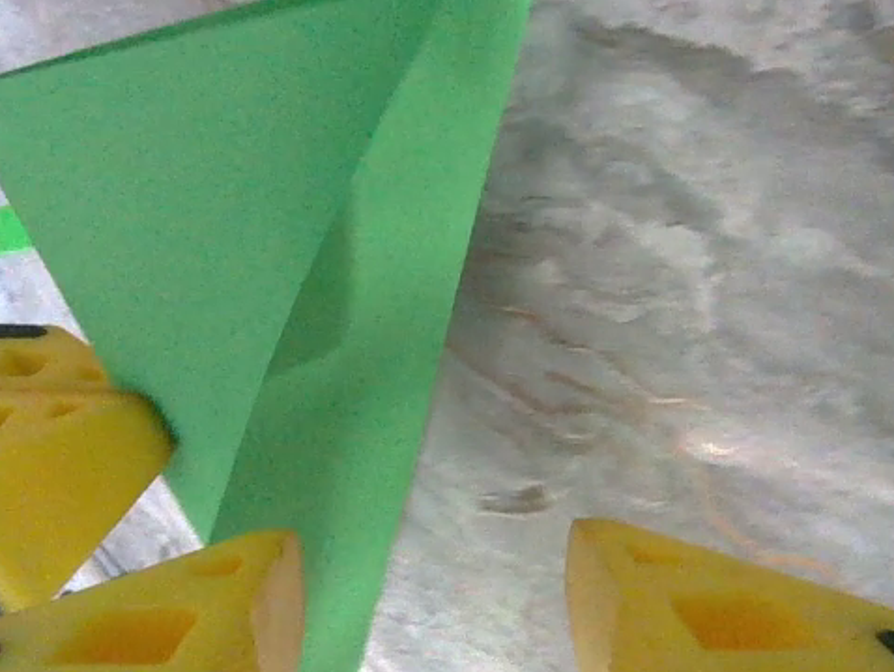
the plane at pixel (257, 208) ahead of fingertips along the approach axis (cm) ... 3
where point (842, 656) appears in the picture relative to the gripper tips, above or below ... below
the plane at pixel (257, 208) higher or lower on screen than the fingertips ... higher
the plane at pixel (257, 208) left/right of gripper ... left
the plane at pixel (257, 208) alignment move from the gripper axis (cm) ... 2 left; 4 up
